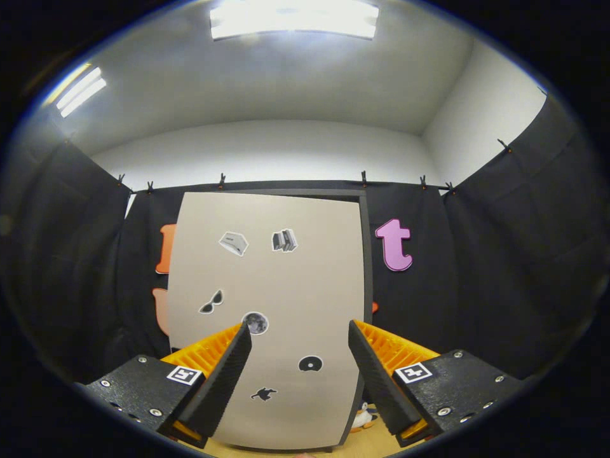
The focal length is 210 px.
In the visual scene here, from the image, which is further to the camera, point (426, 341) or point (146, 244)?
point (146, 244)

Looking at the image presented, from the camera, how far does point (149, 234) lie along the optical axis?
93.1 centimetres

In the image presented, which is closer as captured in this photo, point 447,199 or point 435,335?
point 435,335

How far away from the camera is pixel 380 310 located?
715mm

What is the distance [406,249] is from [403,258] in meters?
0.055

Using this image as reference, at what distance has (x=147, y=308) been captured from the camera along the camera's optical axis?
30.07 inches

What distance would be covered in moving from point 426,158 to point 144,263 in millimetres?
2165

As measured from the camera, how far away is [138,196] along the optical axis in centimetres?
100.7

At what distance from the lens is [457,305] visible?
2.262 feet

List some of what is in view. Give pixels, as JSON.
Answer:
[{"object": "ceiling light", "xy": [293, 19]}, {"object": "shoe cabinet door", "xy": [283, 285]}]

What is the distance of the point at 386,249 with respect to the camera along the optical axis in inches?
32.14

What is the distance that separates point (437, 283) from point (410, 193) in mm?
518

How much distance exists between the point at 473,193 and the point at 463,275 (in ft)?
1.449

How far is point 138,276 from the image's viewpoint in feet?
2.661

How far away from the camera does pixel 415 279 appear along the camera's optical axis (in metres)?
0.759

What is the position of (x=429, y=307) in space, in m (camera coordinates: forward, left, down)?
(0.702, -0.528, 0.371)

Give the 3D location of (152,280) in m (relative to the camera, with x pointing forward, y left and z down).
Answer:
(0.829, 0.781, 0.295)
